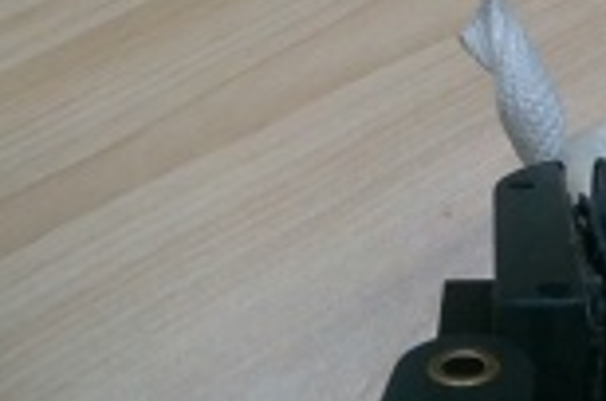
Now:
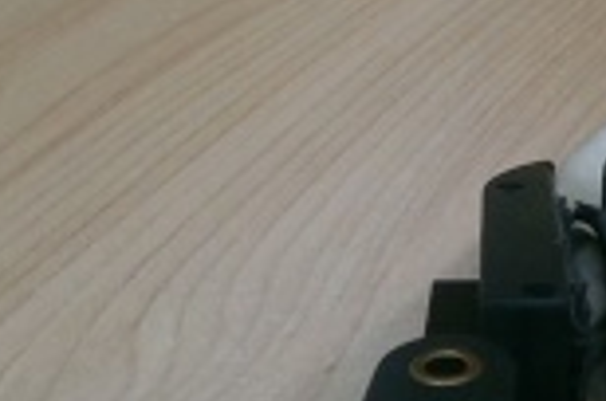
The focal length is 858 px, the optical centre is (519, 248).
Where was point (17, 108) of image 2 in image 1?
hidden
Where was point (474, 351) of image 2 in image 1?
on the gripper
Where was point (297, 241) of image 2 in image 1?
out of view
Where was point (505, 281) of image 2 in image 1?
on the gripper
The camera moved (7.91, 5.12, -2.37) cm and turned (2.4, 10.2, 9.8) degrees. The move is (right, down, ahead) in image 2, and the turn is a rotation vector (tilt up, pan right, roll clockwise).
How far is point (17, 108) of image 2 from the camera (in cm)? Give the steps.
In image 1: hidden, so can't triangulate
Depth ≈ 18.7 cm
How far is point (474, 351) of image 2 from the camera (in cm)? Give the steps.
In image 1: it moves with the camera, so can't triangulate
Depth ≈ 7.7 cm
